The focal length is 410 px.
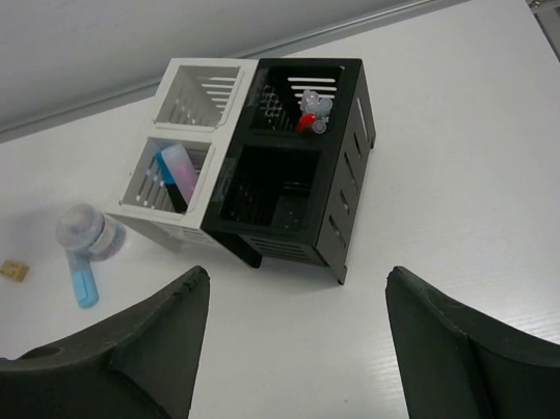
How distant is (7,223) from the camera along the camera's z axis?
0.613m

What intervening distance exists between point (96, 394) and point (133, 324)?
2.5 centimetres

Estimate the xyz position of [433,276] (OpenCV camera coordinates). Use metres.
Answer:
(0.155, 0.067, 0.401)

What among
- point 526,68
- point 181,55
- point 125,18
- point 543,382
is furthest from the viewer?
point 181,55

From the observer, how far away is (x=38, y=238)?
1.913 ft

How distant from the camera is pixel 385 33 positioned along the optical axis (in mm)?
547

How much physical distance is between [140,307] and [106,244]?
1.478 ft

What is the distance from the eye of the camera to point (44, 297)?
0.539 m

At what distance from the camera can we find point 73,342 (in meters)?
0.082

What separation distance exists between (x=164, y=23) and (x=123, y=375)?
0.628m

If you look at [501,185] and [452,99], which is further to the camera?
[452,99]

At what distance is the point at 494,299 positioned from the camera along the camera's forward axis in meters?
0.376

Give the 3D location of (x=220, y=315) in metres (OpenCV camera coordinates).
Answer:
(-0.065, 0.118, 0.455)

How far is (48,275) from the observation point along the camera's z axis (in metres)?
0.551

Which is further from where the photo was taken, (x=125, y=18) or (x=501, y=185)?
(x=125, y=18)

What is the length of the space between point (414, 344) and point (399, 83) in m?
0.456

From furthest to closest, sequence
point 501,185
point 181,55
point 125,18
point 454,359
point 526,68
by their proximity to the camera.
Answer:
point 181,55 → point 125,18 → point 526,68 → point 501,185 → point 454,359

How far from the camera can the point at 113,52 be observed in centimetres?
64.8

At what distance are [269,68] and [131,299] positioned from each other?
31.3cm

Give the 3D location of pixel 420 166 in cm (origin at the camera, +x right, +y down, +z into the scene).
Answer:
(15.8, -4.9, 45.3)

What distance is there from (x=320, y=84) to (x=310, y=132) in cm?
8.0

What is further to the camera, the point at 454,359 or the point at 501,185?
the point at 501,185

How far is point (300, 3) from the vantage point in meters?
0.591
